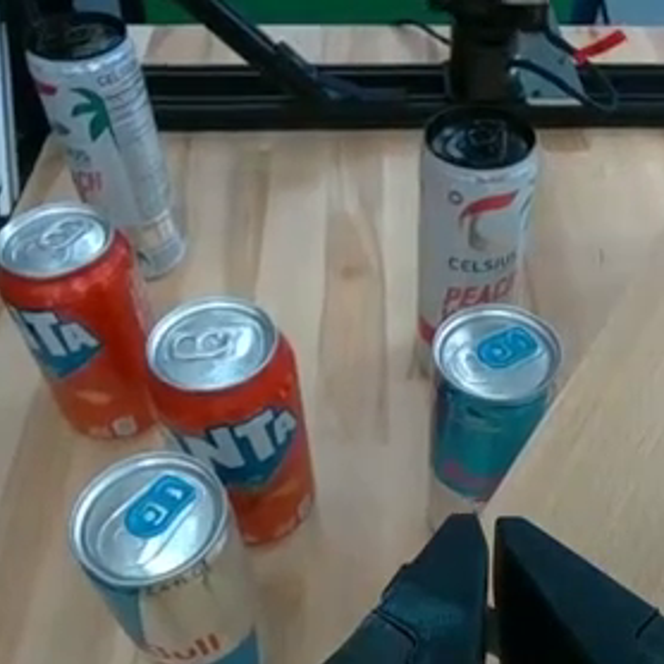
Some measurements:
Suppose you stand behind the camera facing the same way. Which shoulder, left or right, is the white can seen at (478, 166) closer to?
Answer: right
If the picture loses rows of pixels from its bottom, does the white can seen at (478, 166) outlast the blue-tabbed can seen at (156, 545)?
Answer: yes
Reading the image line by line, starting at the top like a page of text, which of the blue-tabbed can seen at (156, 545) or the blue can seen at (495, 347) comes later?
Answer: the blue-tabbed can
Does moving the blue can seen at (495, 347) a short way to the left in the image take it farther from the blue-tabbed can seen at (156, 545)?
Answer: no
Suppose the white can seen at (478, 166) gets flicked horizontally so it crosses the whole picture before leaving. Does it go left or right?
Answer: left
If I drag the red can seen at (65, 266) straight away from the blue can seen at (495, 347), which way does it move in the image, left or right?
Answer: left
